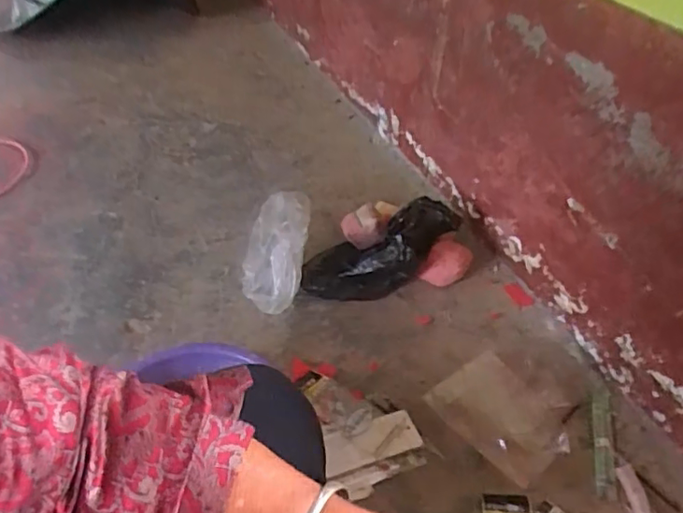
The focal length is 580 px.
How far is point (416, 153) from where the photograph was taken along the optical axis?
1323mm

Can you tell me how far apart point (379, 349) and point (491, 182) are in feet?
1.31

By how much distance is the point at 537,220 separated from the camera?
103.1cm

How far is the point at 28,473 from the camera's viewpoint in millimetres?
268

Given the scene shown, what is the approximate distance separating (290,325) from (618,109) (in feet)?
1.97

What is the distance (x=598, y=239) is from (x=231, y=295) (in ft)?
2.02

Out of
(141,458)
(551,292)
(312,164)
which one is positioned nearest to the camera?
(141,458)

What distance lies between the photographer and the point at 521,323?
1.03 meters

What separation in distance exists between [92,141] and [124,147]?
8.0cm

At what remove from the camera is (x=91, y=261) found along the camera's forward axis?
1.08 metres

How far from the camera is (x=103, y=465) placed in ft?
0.99

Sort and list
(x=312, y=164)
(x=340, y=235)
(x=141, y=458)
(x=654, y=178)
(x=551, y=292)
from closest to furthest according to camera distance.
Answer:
(x=141, y=458), (x=654, y=178), (x=551, y=292), (x=340, y=235), (x=312, y=164)

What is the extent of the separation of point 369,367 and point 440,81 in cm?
61.2

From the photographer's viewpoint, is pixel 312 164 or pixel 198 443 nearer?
pixel 198 443

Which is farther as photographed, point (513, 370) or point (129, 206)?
point (129, 206)

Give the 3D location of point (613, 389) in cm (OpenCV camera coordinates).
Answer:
(43.3, 21.2, 93.8)

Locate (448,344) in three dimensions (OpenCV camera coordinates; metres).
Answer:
(0.180, 0.149, 0.986)

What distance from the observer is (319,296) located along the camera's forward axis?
1.04 m

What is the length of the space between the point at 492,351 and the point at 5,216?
3.254ft

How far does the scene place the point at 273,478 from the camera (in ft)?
1.00

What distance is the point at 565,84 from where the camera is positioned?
90.8cm

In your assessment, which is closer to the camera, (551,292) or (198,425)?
(198,425)

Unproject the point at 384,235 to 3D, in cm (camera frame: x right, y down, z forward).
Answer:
(8.2, -4.1, 111.8)
